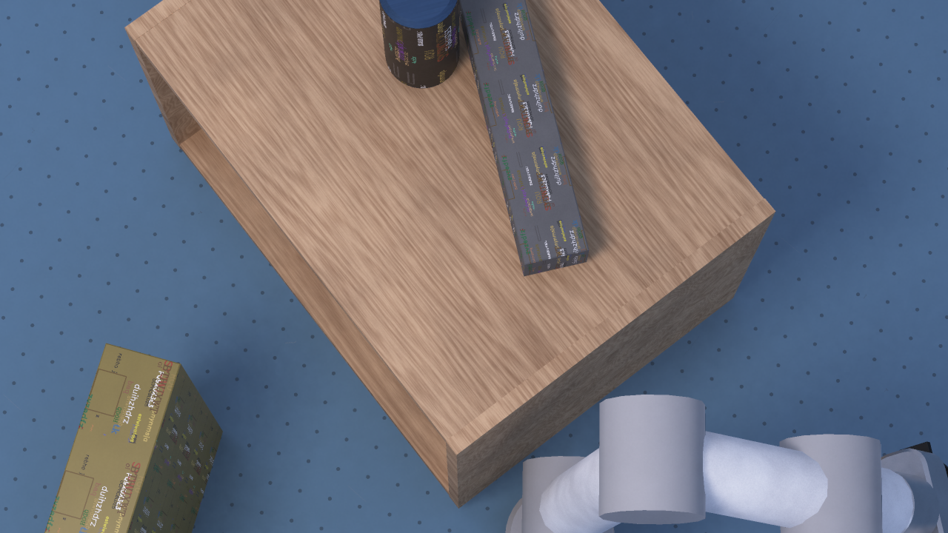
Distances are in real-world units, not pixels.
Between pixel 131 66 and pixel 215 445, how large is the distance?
0.33 metres

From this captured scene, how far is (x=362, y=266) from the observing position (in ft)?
5.28

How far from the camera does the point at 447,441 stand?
1.58m

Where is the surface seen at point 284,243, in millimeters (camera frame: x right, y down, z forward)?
(-155, -19, 1879)

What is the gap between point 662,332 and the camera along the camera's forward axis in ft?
5.79

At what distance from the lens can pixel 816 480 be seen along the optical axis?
145.3 centimetres

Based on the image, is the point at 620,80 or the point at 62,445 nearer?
the point at 620,80

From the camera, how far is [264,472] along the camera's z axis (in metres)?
1.85

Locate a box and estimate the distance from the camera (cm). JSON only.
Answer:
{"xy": [523, 135], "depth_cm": 159.3}

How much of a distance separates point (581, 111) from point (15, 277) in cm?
53.0

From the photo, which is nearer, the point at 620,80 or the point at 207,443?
the point at 620,80

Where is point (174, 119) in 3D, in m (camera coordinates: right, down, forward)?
(-0.239, -0.117, 1.840)

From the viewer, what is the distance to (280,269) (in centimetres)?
187.4

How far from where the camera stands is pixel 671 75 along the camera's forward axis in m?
1.93

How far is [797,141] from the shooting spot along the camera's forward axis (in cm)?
191.3

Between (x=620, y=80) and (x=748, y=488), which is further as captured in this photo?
(x=620, y=80)

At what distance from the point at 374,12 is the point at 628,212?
0.766 feet

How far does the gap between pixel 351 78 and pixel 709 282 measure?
0.30m
